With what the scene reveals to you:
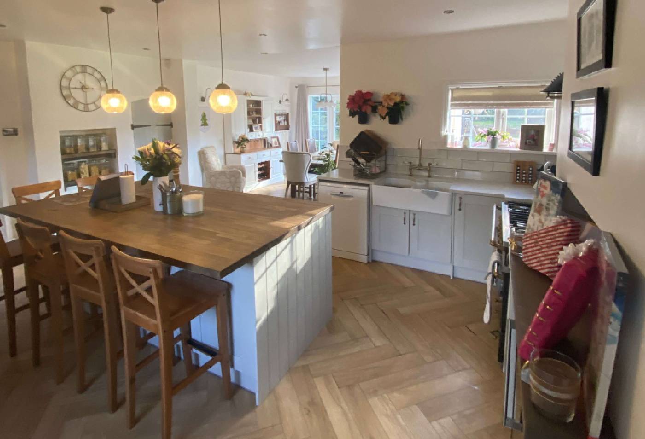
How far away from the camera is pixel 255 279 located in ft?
7.46

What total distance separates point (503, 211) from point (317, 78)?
8043mm

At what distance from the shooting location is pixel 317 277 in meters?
3.01

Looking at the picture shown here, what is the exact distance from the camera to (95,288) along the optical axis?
2.29 metres

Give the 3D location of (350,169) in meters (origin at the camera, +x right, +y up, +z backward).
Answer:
(0.33, 0.60, -5.05)

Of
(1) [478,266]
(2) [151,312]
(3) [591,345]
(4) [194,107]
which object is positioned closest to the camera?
(3) [591,345]

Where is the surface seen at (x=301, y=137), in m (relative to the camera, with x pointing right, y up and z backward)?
(-0.52, 2.02, -10.39)

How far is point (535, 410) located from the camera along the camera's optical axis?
1130mm

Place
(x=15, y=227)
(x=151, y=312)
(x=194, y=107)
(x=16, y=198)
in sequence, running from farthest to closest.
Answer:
(x=194, y=107), (x=16, y=198), (x=15, y=227), (x=151, y=312)

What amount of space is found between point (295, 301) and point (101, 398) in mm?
1246

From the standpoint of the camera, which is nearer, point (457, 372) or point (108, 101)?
point (457, 372)

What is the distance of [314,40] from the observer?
4.72m

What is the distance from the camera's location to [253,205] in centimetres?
312

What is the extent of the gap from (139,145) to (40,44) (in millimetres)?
1935

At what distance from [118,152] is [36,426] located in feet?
14.4

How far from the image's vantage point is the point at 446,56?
14.1ft

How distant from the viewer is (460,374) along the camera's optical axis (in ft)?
8.64

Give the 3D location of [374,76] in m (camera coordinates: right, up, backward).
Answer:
(0.59, 1.60, -4.72)

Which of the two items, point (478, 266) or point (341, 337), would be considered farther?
point (478, 266)

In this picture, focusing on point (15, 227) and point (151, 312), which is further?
point (15, 227)

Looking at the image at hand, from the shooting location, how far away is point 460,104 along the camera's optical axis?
440cm

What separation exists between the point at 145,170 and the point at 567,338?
253 cm

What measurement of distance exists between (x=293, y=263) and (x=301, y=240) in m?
0.18
